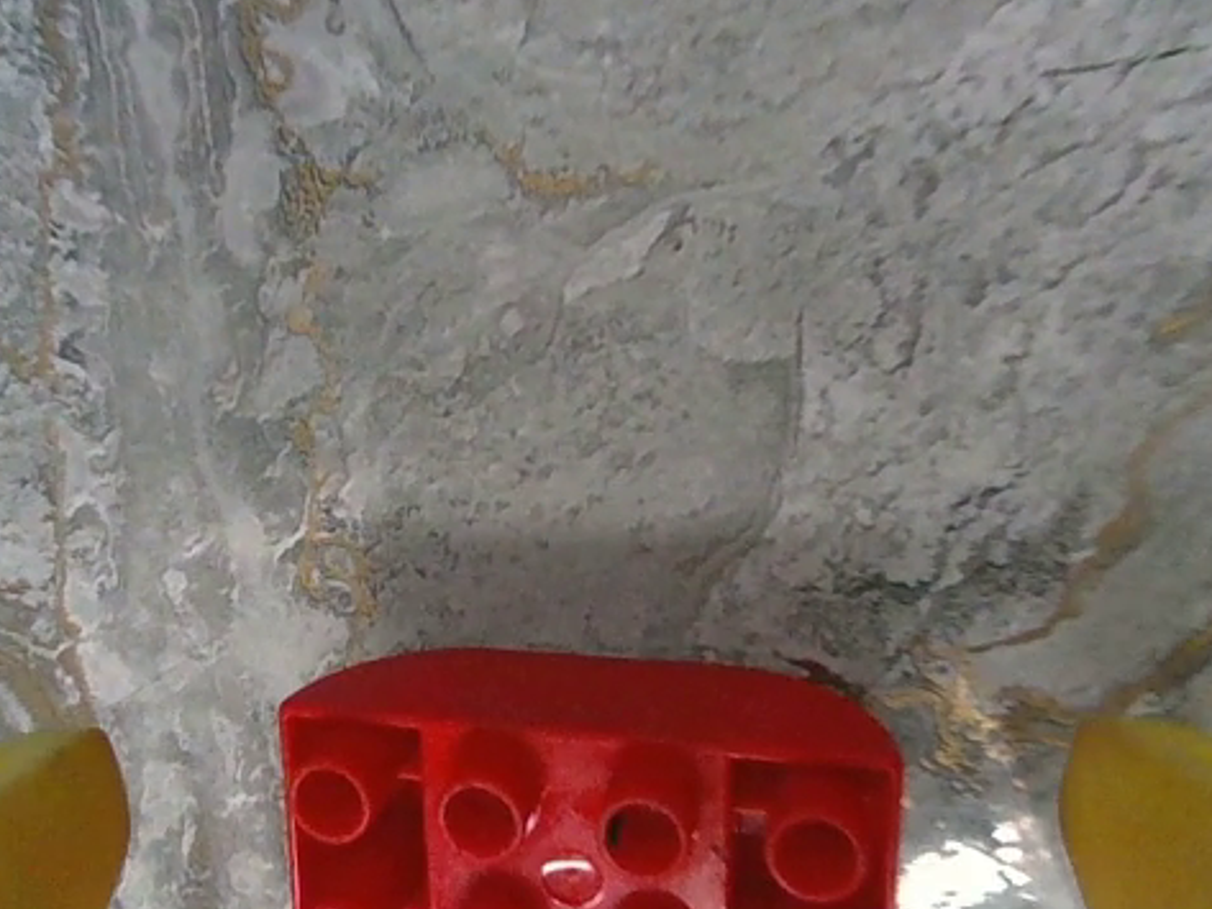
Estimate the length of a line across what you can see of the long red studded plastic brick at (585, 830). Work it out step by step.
Actual span ~ 6.0 cm
Edge pixels: (288, 818), (898, 843)
Span in the image = sqrt((898 - 288)**2 + (843 - 818)**2) = 611 px
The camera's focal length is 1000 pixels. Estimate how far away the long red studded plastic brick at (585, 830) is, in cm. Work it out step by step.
Distance from the camera = focal length * actual span / span in the image = 1000 * 6.0 / 611 = 9.8 cm
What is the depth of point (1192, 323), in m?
0.098
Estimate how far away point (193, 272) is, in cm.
12.1
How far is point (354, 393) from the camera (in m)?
0.119
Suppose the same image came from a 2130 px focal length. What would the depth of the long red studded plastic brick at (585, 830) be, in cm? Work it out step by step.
Distance from the camera = focal length * actual span / span in the image = 2130 * 6.0 / 611 = 20.9 cm
